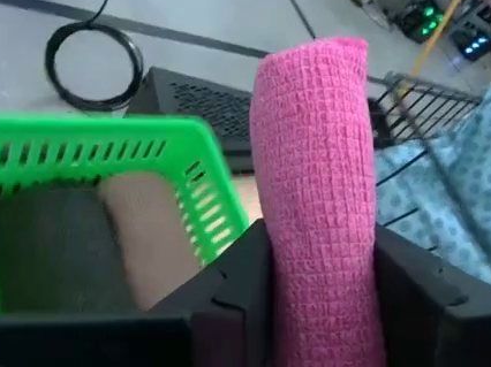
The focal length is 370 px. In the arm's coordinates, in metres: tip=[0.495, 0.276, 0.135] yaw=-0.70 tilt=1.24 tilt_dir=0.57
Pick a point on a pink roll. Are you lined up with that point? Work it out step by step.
Pink roll: pixel (314, 171)
Going straight down, the gripper lands at: (314, 229)
Offset right in the picture ≈ -0.020 m
Offset up in the picture ≈ -0.005 m, ignoring height (the point only appears above the landing spot because of the viewpoint)
Picture right, in the arm's axes = (cos(yaw), sin(yaw)) = (cos(-0.70), sin(-0.70)) = (0.765, -0.644)
Picture up, in the arm's axes = (-sin(yaw), cos(yaw)) = (0.644, 0.765)
Move = offset right · picture right + offset up · picture up = -0.020 · (0.765, -0.644) + (-0.005) · (0.644, 0.765) = (-0.019, 0.009) m
Target = tip + move = (0.495, 0.276) + (-0.019, 0.009) = (0.476, 0.285) m
Distance to move = √((-0.019)² + 0.009²) = 0.021 m
Lined up (within 0.02 m)? 0.021 ≥ 0.02, so no
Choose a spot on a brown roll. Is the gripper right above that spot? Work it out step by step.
Brown roll: pixel (157, 229)
Going straight down, the gripper lands at: (314, 229)
Offset right in the picture ≈ -0.014 m
Offset up in the picture ≈ 0.043 m
Picture right, in the arm's axes = (cos(yaw), sin(yaw)) = (cos(-0.70), sin(-0.70)) = (0.765, -0.644)
Picture up, in the arm's axes = (-sin(yaw), cos(yaw)) = (0.644, 0.765)
Move = offset right · picture right + offset up · picture up = -0.014 · (0.765, -0.644) + 0.043 · (0.644, 0.765) = (0.017, 0.042) m
Target = tip + move = (0.495, 0.276) + (0.017, 0.042) = (0.512, 0.318) m
Distance to move = √(0.017² + 0.042²) = 0.045 m
Lined up (within 0.02 m)? 0.045 ≥ 0.02, so no
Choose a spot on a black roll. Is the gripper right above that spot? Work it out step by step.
Black roll: pixel (53, 253)
Going straight down, the gripper lands at: (314, 229)
Offset right in the picture ≈ -0.053 m
Offset up in the picture ≈ 0.016 m, ignoring height (the point only appears below the landing spot because of the viewpoint)
Picture right, in the arm's axes = (cos(yaw), sin(yaw)) = (cos(-0.70), sin(-0.70)) = (0.765, -0.644)
Picture up, in the arm's axes = (-sin(yaw), cos(yaw)) = (0.644, 0.765)
Move = offset right · picture right + offset up · picture up = -0.053 · (0.765, -0.644) + 0.016 · (0.644, 0.765) = (-0.030, 0.046) m
Target = tip + move = (0.495, 0.276) + (-0.030, 0.046) = (0.465, 0.322) m
Distance to move = √((-0.030)² + 0.046²) = 0.055 m
Lined up (within 0.02 m)? 0.055 ≥ 0.02, so no
